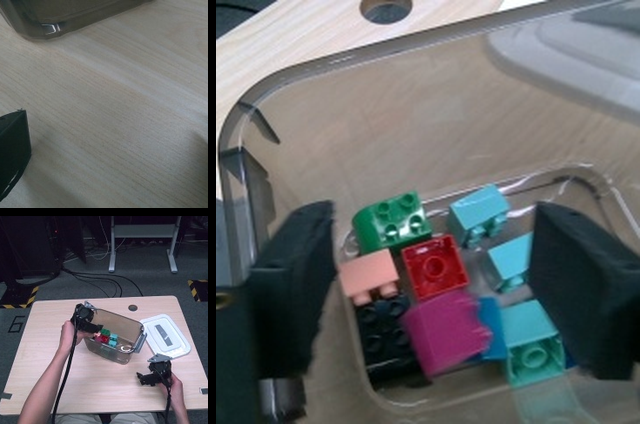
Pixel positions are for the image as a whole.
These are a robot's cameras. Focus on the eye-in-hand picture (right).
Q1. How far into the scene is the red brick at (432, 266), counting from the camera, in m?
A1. 0.228 m

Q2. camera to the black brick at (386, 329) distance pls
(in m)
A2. 0.217 m

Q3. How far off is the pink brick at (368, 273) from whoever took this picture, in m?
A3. 0.218 m

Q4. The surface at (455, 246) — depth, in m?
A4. 0.228 m

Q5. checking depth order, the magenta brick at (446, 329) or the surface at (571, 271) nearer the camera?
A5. The surface at (571, 271)

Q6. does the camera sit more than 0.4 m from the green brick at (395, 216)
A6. No

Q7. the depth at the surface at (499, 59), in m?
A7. 0.182 m

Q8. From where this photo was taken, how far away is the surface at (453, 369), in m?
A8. 0.227 m

